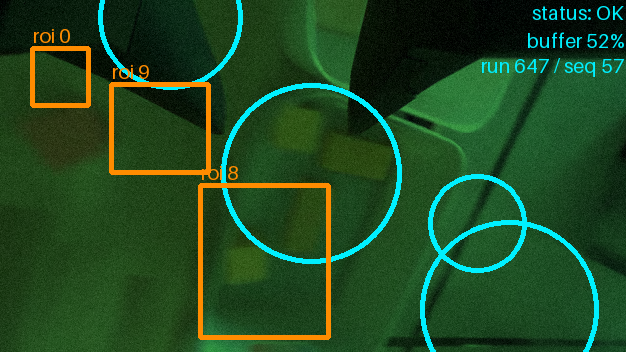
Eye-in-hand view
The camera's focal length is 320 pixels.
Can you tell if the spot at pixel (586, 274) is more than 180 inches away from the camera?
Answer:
no
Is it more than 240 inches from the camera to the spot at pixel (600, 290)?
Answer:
no
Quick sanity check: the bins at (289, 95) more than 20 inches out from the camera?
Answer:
no
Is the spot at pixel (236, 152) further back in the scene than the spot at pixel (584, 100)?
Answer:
no
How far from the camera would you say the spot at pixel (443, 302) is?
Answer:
approx. 74.5 inches
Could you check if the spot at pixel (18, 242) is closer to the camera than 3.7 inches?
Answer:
no
